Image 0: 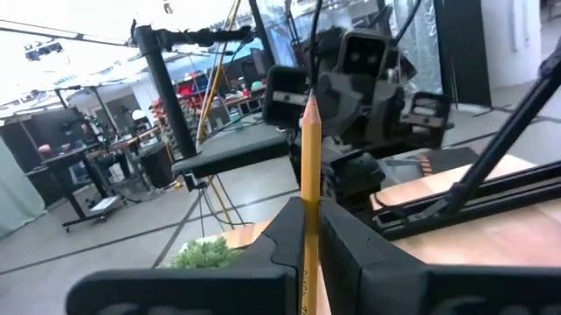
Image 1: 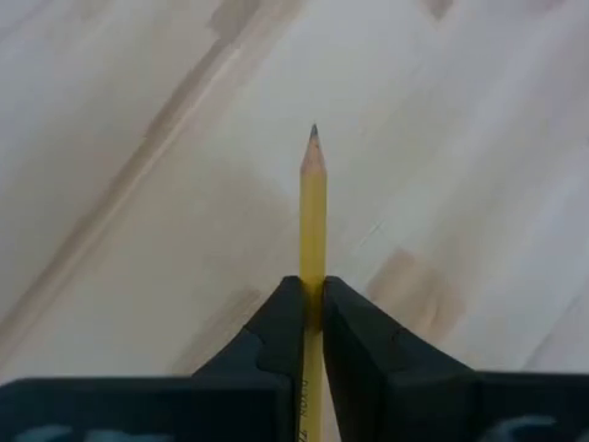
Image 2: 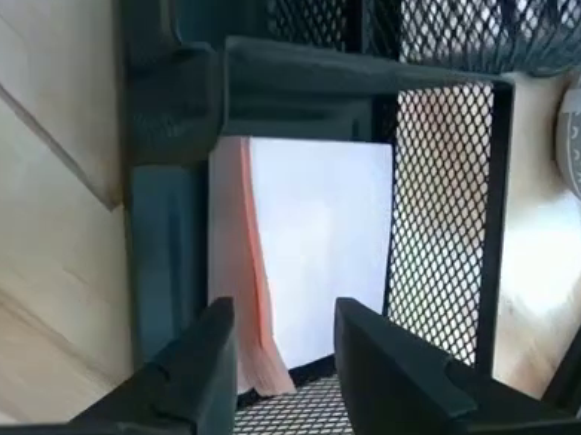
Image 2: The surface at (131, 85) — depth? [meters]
0.12 meters
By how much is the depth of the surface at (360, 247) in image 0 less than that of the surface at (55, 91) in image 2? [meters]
0.05 meters
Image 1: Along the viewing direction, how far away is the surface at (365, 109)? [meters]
0.16 meters
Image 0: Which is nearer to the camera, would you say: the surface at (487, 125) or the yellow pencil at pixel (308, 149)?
the yellow pencil at pixel (308, 149)
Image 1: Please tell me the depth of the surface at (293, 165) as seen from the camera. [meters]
0.15 meters
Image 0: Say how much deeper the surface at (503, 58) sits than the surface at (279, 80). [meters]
3.11 meters
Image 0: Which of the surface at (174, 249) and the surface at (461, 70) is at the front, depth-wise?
the surface at (174, 249)
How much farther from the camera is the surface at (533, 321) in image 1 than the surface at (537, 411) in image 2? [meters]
0.12 meters
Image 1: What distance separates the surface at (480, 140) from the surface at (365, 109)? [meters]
0.05 meters
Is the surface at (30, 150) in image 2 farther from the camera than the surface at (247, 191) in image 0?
no
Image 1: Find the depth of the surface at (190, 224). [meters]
0.14 meters
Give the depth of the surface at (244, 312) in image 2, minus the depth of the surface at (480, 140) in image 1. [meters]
-0.03 meters
